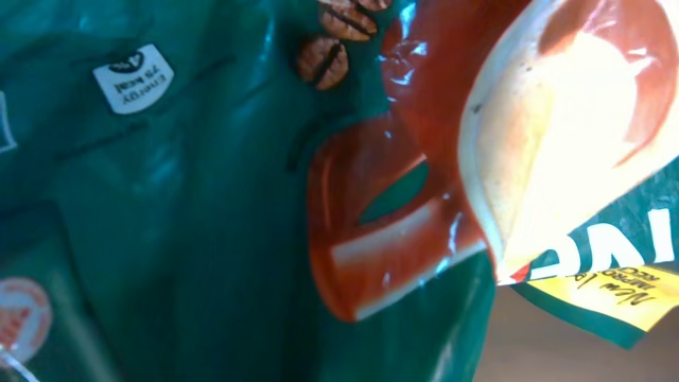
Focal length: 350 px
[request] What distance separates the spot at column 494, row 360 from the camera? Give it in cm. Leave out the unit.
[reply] 41.7
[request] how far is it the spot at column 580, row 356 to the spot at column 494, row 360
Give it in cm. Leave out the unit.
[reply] 9.6
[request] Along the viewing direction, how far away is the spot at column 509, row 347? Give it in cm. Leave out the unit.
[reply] 41.9
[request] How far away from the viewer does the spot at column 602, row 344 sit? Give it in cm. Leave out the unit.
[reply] 40.1
